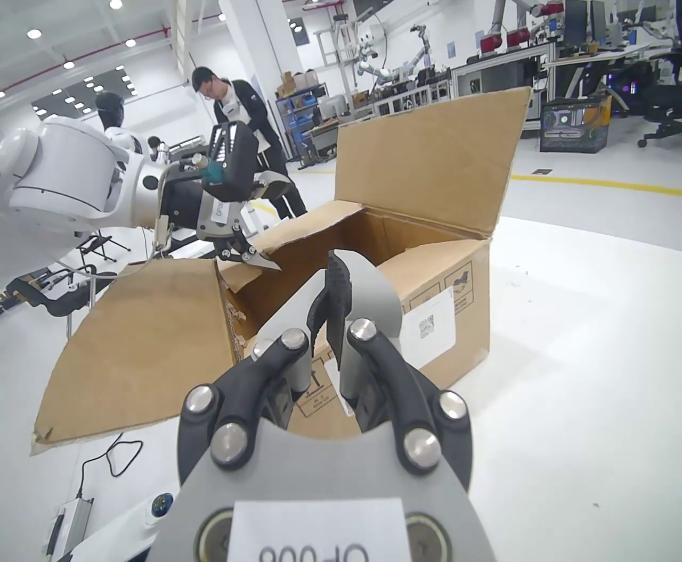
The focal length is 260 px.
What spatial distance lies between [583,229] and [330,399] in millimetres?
1786

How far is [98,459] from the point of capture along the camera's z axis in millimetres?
1047

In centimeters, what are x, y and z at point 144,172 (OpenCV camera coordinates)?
(-19.4, -10.6, 26.0)

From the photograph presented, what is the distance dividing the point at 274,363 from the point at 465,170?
0.846 ft

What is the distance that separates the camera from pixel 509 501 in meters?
0.19

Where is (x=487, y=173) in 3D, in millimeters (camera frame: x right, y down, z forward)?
(142, -92, 226)

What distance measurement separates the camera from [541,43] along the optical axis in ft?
7.18

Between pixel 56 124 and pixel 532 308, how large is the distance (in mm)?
578

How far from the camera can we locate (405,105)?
483.0 cm

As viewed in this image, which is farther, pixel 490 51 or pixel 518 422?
pixel 490 51

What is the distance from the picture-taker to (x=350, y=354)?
0.09 m

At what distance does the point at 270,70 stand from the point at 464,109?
7.20m

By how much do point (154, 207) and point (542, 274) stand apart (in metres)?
0.52

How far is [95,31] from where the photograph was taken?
4851 mm

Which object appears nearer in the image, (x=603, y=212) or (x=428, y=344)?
(x=428, y=344)

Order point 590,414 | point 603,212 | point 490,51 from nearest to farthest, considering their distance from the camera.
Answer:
point 590,414 → point 603,212 → point 490,51

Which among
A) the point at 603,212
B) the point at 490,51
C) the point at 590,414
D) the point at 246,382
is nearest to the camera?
the point at 246,382

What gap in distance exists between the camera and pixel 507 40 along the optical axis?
2958mm

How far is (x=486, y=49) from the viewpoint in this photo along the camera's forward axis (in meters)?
2.84

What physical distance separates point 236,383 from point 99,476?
1.52 metres

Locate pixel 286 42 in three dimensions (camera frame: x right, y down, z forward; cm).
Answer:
(-100.7, -525.7, 552.6)

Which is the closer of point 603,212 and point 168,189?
point 168,189

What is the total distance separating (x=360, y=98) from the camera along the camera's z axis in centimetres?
505.1
